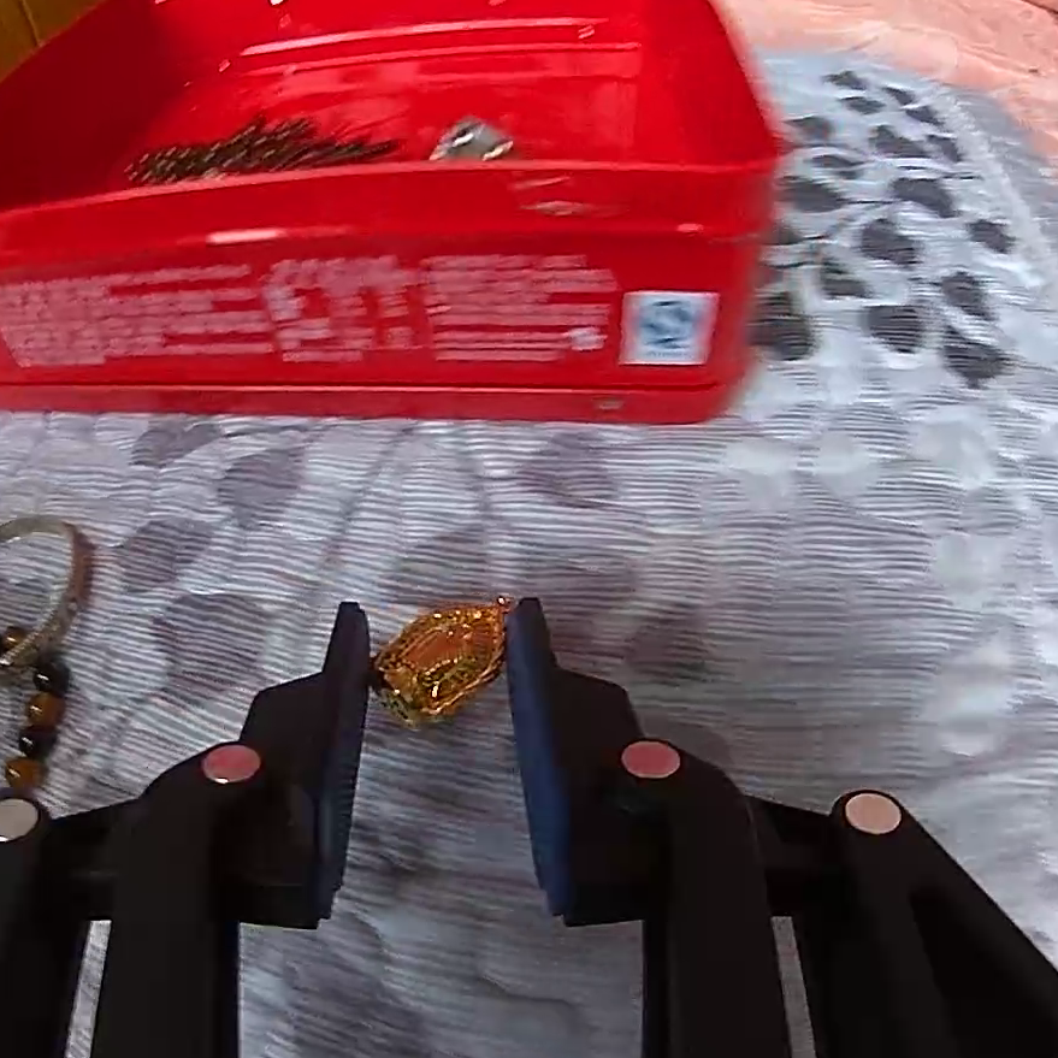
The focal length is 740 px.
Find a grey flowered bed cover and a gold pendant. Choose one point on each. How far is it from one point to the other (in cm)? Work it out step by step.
Grey flowered bed cover: pixel (977, 577), depth: about 12.7 cm
Gold pendant: pixel (437, 669), depth: about 11.8 cm
Difference across the image: about 11.7 cm
Depth difference = 12.7 - 11.8 = 0.9 cm
Straight-line distance = sqrt(difference across the image^2 + depth difference^2) = sqrt(11.7^2 + 0.9^2) = 11.7 cm
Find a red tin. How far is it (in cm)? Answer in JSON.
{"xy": [317, 324], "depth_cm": 15.5}
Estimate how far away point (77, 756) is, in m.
0.131
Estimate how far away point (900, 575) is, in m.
0.132
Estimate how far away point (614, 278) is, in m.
0.136
